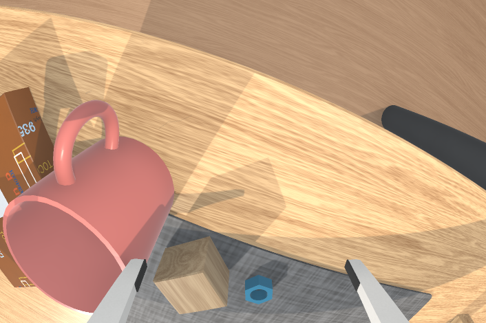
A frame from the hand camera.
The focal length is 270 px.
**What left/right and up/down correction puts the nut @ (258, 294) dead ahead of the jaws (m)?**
Move 0.020 meters to the right and 0.121 meters down to align with the nut @ (258, 294).

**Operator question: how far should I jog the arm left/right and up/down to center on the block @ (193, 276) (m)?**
Move 0.035 meters to the left and 0.058 meters down.

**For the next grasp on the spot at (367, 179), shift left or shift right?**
Right for the spot at (367, 179).

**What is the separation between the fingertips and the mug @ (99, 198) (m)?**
The fingertips are 0.079 meters from the mug @ (99, 198).

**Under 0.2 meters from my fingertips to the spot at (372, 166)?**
yes

